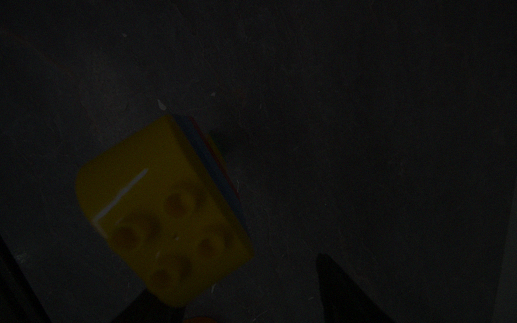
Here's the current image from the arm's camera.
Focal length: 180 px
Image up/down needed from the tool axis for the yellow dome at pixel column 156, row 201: up
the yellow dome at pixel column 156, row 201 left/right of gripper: left
